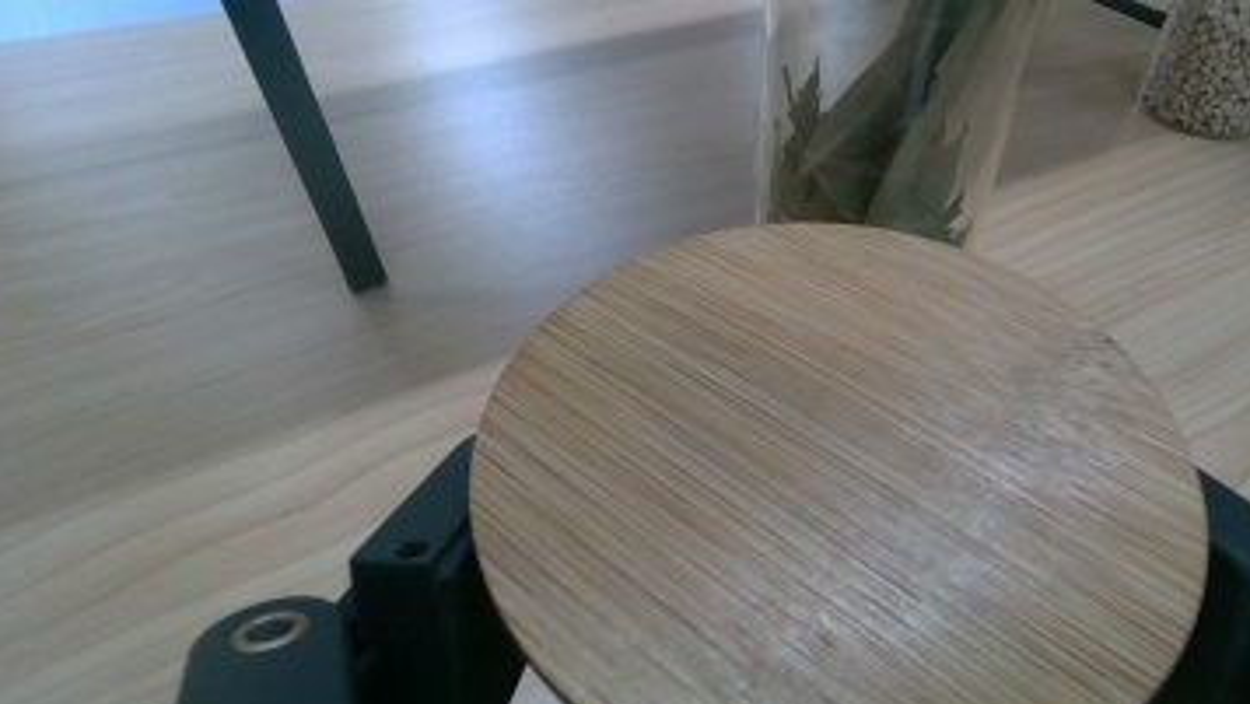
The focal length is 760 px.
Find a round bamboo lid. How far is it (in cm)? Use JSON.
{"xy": [838, 516], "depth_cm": 6.1}
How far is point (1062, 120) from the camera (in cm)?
36.3
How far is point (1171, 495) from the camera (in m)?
0.063
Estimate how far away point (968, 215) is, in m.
0.211
